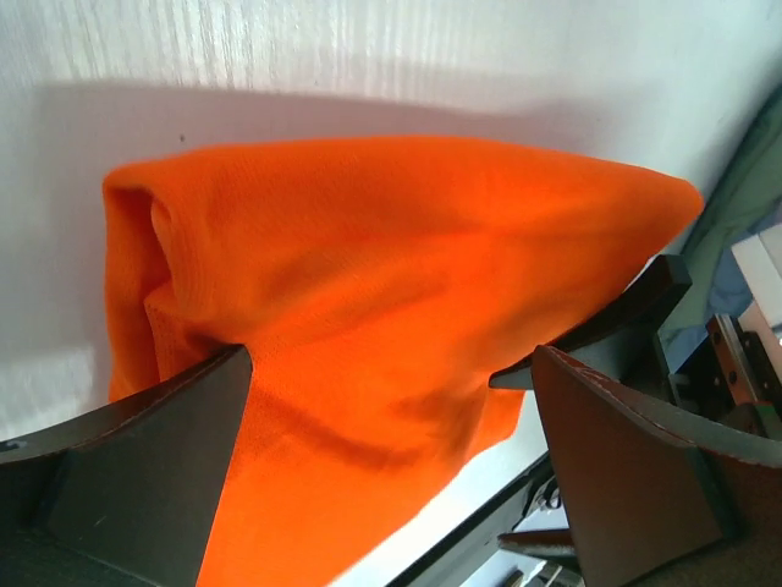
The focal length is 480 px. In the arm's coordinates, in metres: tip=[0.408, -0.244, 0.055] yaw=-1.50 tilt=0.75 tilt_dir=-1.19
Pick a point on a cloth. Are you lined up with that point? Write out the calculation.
Cloth: at (384, 272)
Where the gripper would land if lowered straight down: (337, 326)
Offset right in the picture: about 0.018 m
Offset up in the picture: about 0.017 m
Picture right, in the arm's axes = (cos(yaw), sin(yaw)) = (cos(-1.50), sin(-1.50)) = (0.071, -0.997)
Picture up, in the arm's axes = (-sin(yaw), cos(yaw)) = (0.997, 0.071)
Move = offset right * picture right + offset up * picture up = 0.018 * (0.071, -0.997) + 0.017 * (0.997, 0.071) = (0.018, -0.017) m
Target = tip + move = (0.408, -0.244) + (0.018, -0.017) = (0.426, -0.261) m
Distance to move = sqrt(0.018^2 + (-0.017)^2) = 0.025 m
Lined up (within 0.02 m)? 0.025 >= 0.02, so no
